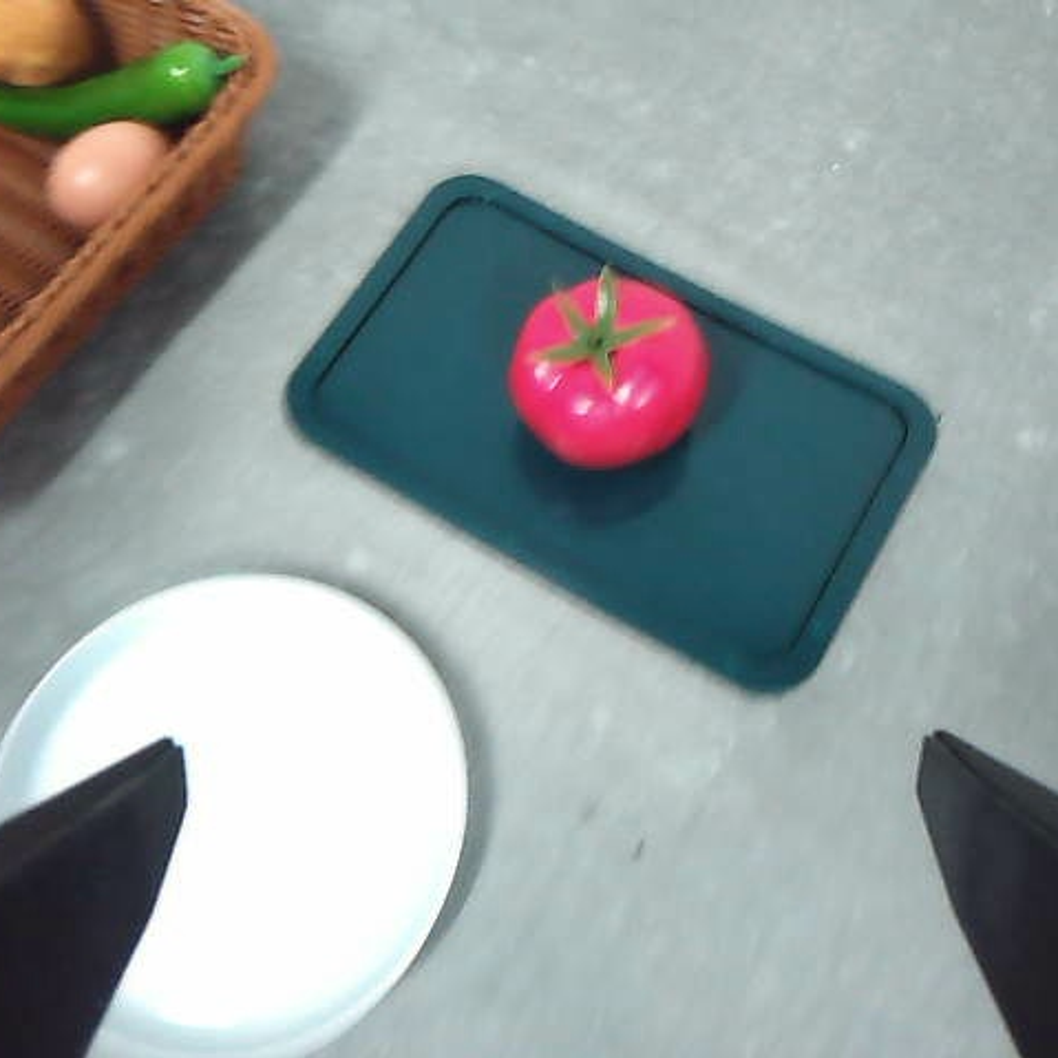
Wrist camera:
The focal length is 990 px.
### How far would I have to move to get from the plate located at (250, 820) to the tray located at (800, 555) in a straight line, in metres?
Straight line: 0.252 metres.

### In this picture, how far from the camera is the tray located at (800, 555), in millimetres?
Estimated at 429 millimetres.

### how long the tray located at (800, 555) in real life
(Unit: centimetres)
Approximately 26.5 centimetres.

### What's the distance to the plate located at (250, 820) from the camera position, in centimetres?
39.7 centimetres, roughly.

